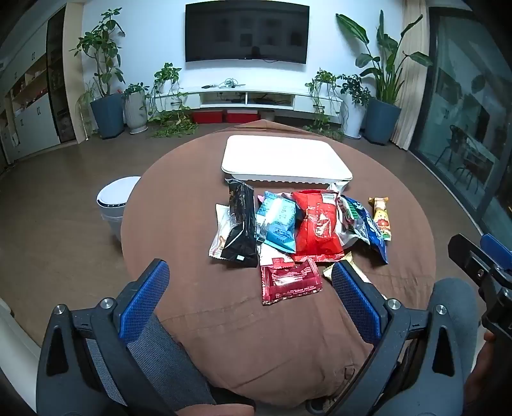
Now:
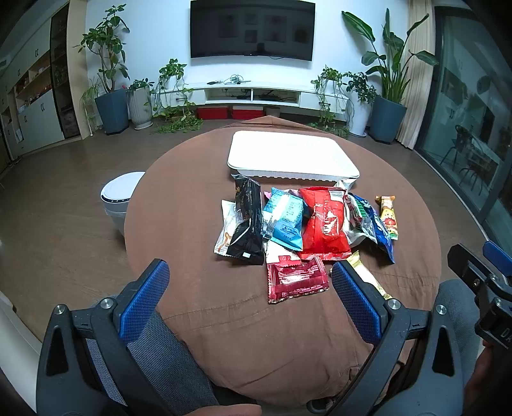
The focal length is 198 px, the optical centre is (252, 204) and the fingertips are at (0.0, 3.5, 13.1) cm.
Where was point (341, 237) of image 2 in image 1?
[334, 239]
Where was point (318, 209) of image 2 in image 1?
[310, 212]
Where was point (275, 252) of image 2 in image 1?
[268, 254]
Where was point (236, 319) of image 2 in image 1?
[232, 320]
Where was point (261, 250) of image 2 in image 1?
[255, 253]
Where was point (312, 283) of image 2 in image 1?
[305, 284]
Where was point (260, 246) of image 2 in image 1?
[253, 249]
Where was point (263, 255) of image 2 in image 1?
[256, 258]
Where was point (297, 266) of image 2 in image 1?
[290, 267]
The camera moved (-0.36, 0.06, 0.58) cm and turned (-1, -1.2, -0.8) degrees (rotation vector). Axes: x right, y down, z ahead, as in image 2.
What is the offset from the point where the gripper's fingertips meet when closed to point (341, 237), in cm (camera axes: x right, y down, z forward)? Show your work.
In image 1: (334, 239)
Lens distortion: small
With the camera's turn undone = (334, 239) rotated by (1, 1.2, 0.8) degrees = (338, 237)
Disparity in x = 338 - 341 = -3 px, too small to triangulate
Estimated depth ≈ 26.1 cm
Right of the camera ≈ 12.8 cm
Down from the camera ≈ 4.8 cm
Offset = (right, down, depth) - fingertips = (12.8, 4.8, 26.1) - (0.0, 3.5, 13.1) = (12.8, 1.3, 13.0) cm
Is that point where the fingertips would close? no
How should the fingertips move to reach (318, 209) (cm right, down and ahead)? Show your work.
In image 1: (310, 212)
Lens distortion: small
With the camera's turn undone = (310, 212) rotated by (1, 1.2, 0.8) degrees = (314, 209)
Disparity in x = 314 - 318 = -4 px, too small to triangulate
Estimated depth ≈ 28.5 cm
Right of the camera ≈ 9.9 cm
Down from the camera ≈ 0.8 cm
Offset = (right, down, depth) - fingertips = (9.9, 0.8, 28.5) - (0.0, 3.5, 13.1) = (9.9, -2.7, 15.4) cm
Is that point where the fingertips would close? no
